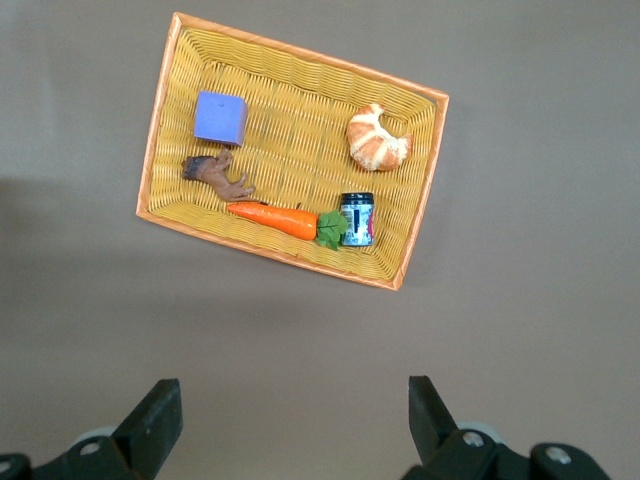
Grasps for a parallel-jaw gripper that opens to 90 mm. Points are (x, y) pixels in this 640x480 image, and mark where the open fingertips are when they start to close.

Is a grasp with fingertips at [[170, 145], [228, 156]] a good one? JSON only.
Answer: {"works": false, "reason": "slips"}

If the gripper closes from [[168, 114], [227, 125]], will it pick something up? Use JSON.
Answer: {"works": false, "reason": "finger_hits_object"}

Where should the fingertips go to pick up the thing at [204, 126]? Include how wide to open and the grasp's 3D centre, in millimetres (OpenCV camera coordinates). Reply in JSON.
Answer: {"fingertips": [[193, 116], [253, 126]], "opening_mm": 87, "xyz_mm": [-144, -174, 561]}

